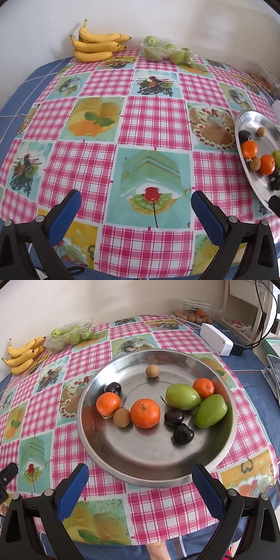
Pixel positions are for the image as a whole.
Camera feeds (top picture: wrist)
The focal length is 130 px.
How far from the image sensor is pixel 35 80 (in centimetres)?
39.4

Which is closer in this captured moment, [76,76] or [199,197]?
[199,197]

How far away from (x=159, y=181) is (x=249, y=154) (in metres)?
0.17

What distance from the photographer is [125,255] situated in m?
0.12

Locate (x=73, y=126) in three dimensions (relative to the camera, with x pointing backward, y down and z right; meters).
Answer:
(-0.237, -0.030, -0.131)

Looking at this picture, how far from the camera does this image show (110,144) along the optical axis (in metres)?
0.21

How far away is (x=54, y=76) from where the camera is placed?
1.221ft

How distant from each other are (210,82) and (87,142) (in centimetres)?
35.3

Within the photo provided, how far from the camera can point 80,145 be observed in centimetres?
21.1

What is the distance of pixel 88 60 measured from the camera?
389 mm

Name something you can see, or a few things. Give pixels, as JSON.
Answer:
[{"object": "round steel tray", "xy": [247, 116]}]

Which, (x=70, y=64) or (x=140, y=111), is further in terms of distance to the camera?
(x=70, y=64)

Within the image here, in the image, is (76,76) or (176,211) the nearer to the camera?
(176,211)

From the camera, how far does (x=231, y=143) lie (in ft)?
0.70

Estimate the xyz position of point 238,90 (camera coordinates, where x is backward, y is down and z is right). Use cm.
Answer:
(-31.3, -16.6, 31.4)

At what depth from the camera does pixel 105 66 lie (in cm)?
36.0

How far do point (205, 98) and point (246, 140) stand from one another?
138 millimetres

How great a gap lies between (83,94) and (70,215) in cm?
28.5
